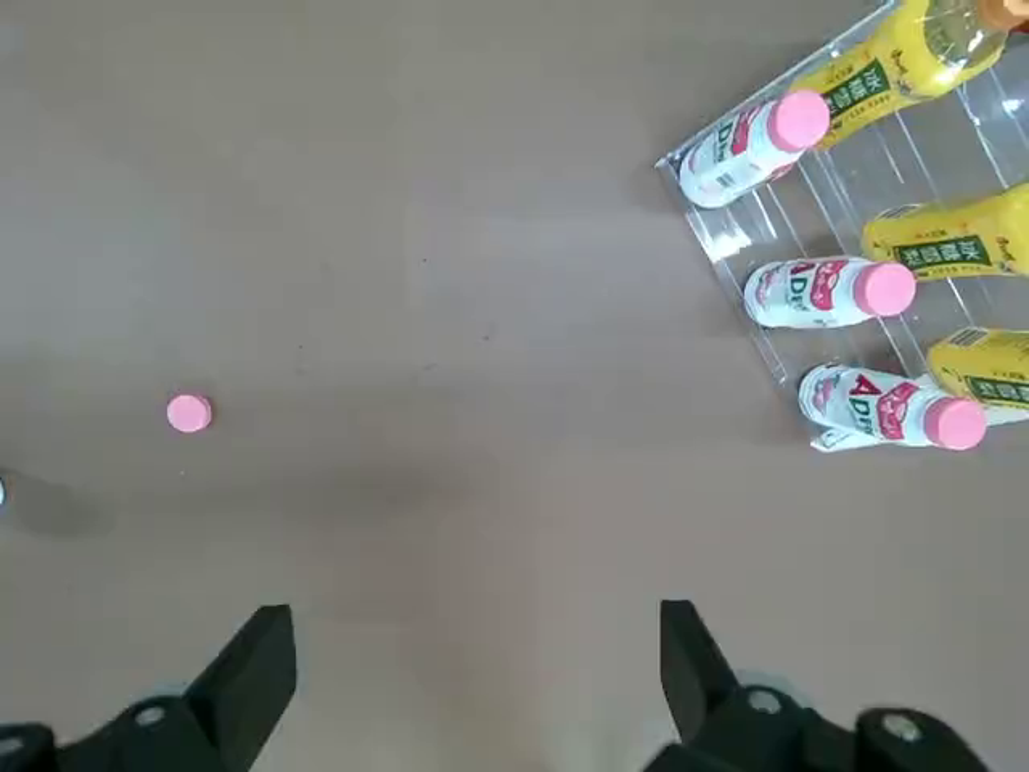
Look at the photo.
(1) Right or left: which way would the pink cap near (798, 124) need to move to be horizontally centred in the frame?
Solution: left
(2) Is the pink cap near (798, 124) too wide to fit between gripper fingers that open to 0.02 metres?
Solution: yes
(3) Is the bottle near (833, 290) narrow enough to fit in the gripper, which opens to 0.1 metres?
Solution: yes
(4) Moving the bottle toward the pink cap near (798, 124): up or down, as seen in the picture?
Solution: up
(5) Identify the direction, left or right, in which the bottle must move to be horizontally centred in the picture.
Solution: left
